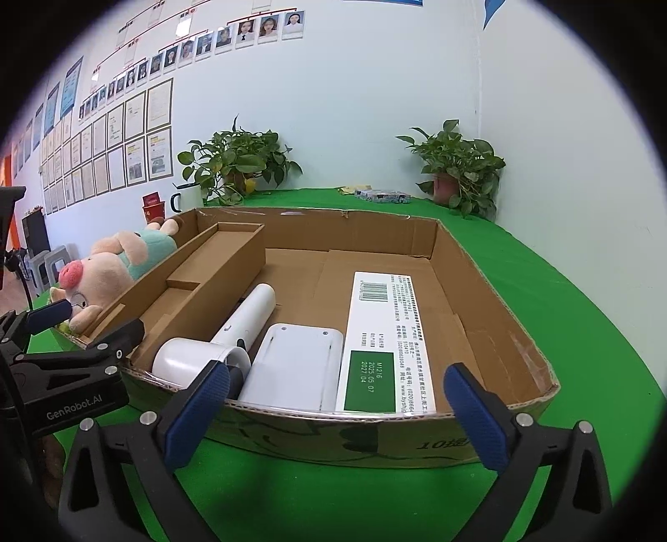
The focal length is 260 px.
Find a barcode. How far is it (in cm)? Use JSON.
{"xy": [373, 292], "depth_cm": 25.8}
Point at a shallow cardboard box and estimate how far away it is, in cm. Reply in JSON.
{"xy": [492, 300], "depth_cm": 19.9}
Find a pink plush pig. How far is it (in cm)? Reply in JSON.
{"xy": [117, 267], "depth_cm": 18.2}
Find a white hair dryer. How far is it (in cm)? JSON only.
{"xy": [234, 334], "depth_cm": 19.1}
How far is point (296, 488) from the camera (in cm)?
12.5
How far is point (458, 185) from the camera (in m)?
0.86
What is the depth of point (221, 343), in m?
0.18
